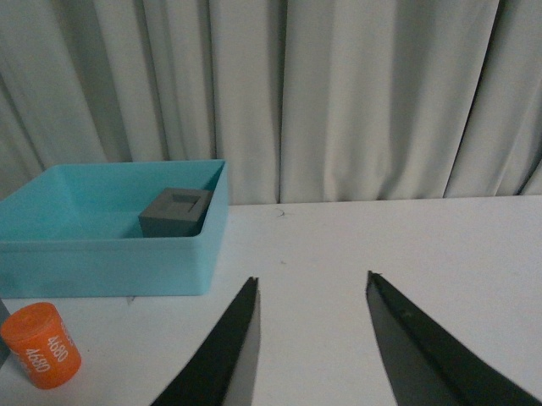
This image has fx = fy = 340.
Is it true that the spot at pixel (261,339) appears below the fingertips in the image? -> Yes
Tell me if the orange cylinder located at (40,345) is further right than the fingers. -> No
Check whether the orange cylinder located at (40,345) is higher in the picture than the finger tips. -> No
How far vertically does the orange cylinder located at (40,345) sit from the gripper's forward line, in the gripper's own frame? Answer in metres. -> 0.209 down
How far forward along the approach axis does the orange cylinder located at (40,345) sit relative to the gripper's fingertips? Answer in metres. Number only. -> 0.136
